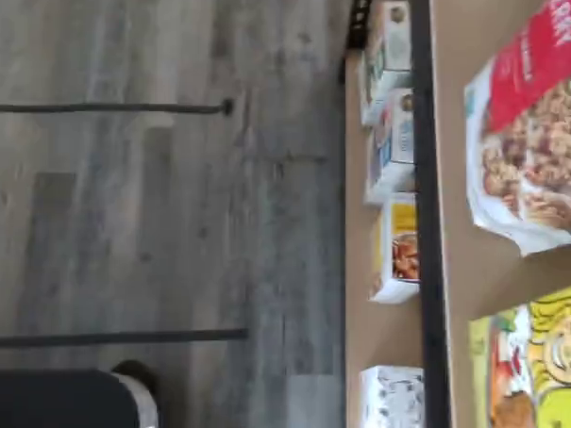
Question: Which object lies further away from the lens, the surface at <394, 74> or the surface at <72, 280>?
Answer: The surface at <72, 280>

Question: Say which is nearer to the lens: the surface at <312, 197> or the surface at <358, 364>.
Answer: The surface at <358, 364>

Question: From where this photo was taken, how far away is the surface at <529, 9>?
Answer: 0.394 m

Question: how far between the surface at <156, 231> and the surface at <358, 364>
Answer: 0.458 m

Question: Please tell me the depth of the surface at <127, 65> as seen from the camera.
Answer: 1.232 m

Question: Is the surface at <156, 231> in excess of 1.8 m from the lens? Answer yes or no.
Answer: No

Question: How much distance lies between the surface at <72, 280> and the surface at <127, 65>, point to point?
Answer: 0.473 m

